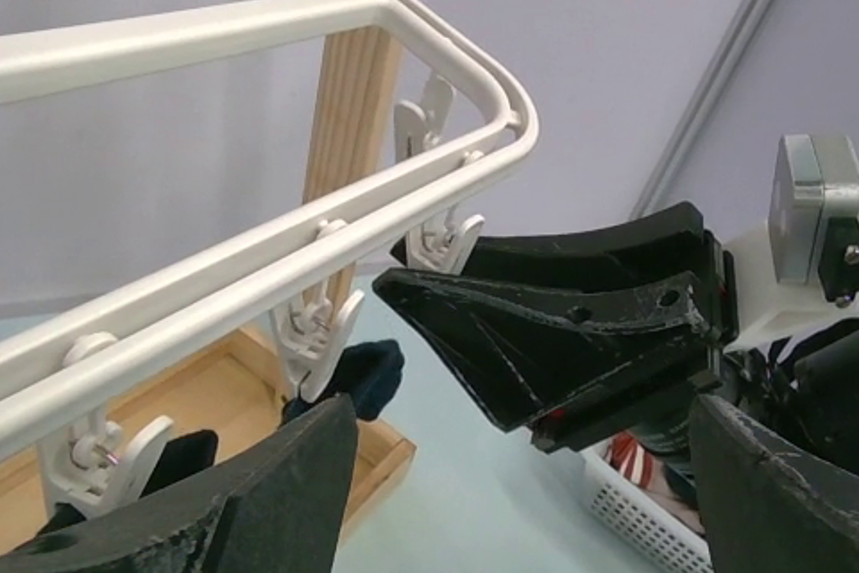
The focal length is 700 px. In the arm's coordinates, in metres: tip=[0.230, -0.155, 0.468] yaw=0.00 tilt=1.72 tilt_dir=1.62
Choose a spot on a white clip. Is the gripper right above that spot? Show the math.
White clip: at (106, 486)
Going straight down, the gripper lands: below the image
Error right in the image ≈ -0.093 m
Error up in the image ≈ 0.012 m
Image right, in the arm's axes = (cos(yaw), sin(yaw)) = (cos(0.00), sin(0.00)) = (1.000, 0.000)
Image up, in the arm's axes = (-sin(yaw), cos(yaw)) = (0.000, 1.000)
Move = error right × image right + error up × image up = -0.093 × (1.000, 0.000) + 0.012 × (0.000, 1.000) = (-0.093, 0.012) m
New position = tip + move = (0.230, -0.155) + (-0.093, 0.012) = (0.137, -0.143) m
Length of the move = √((-0.093)² + 0.012²) = 0.094 m
Lined up (within 0.02 m)? 0.094 ≥ 0.02, so no
